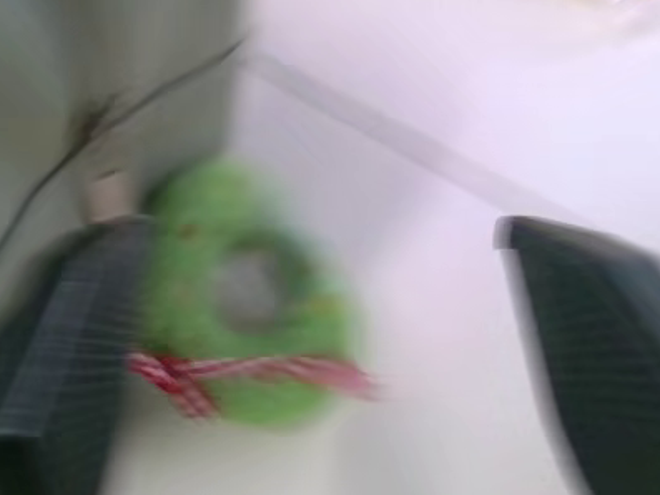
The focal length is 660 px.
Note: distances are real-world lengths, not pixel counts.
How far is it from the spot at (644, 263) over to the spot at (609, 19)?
26.1 cm
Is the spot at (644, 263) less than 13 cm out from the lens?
yes
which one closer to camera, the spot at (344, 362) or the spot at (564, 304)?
the spot at (564, 304)
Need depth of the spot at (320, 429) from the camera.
16.4 cm
